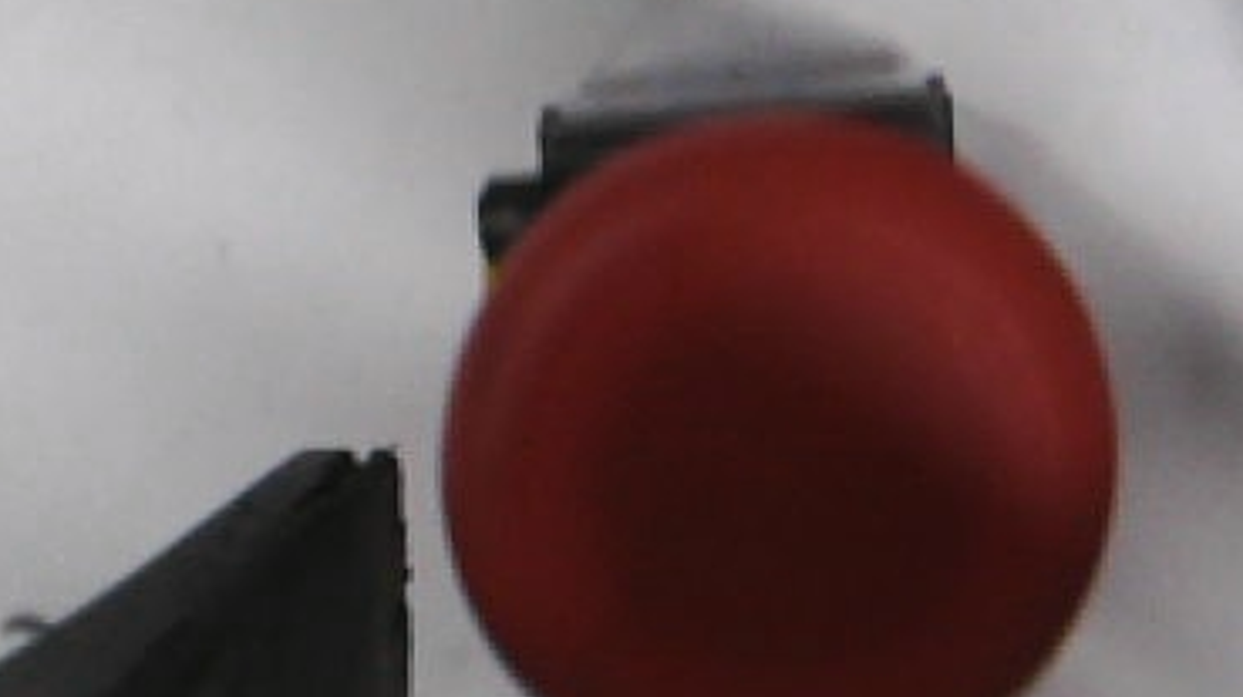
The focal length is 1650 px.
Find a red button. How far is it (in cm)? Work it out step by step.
Pixel: (783, 446)
Opposite edges: (446, 454), (1113, 454)
Size in pixels = 1113 - 446 = 667 px
Physical size ~ 3.8 cm
Depth = focal length * physical size / size in pixels = 1650 * 3.8 / 667 = 9.4 cm
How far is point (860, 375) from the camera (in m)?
0.09
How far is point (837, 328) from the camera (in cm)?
9.1
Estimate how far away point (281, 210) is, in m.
0.16
